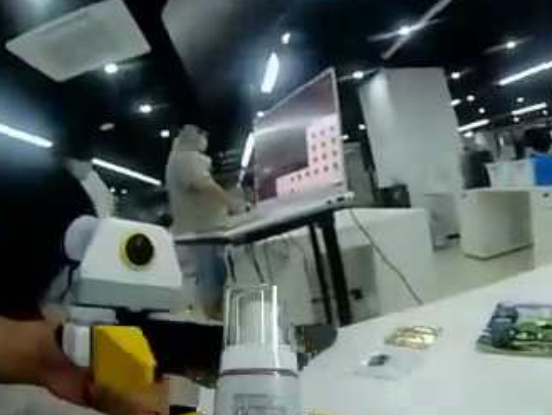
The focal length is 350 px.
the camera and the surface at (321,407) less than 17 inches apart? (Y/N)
Y.

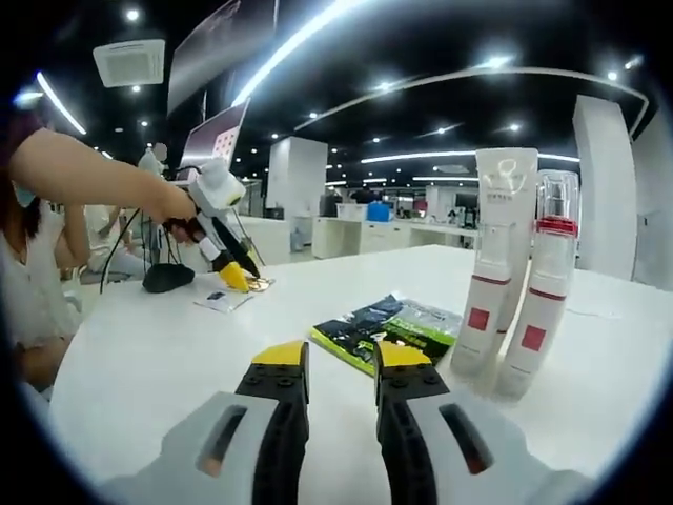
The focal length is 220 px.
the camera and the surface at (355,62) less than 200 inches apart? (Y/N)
Y.

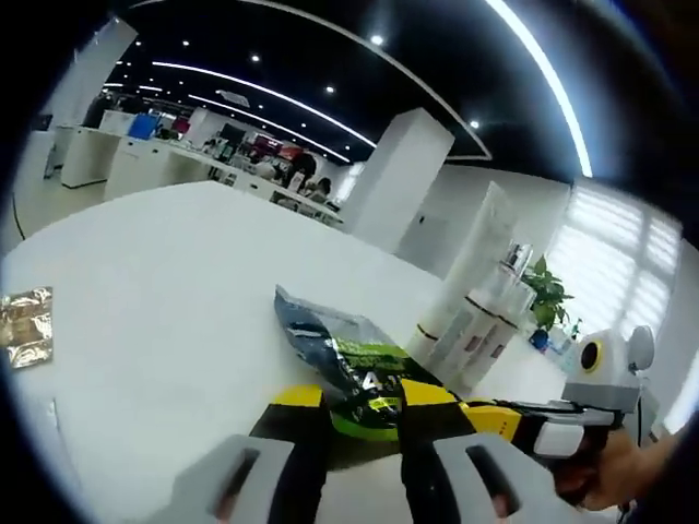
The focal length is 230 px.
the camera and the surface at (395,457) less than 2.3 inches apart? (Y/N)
N.

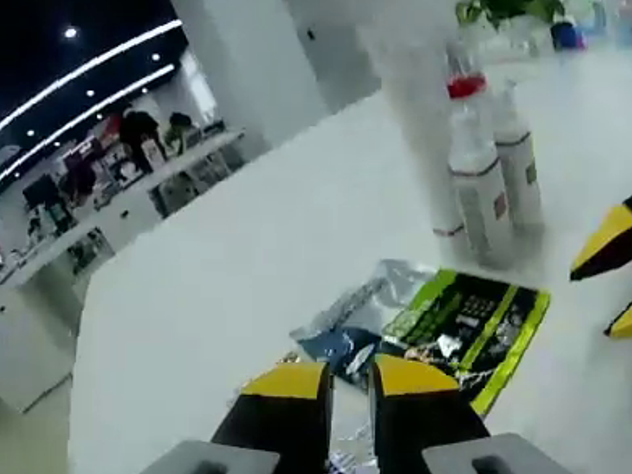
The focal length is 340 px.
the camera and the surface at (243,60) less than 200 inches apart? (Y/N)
Y.

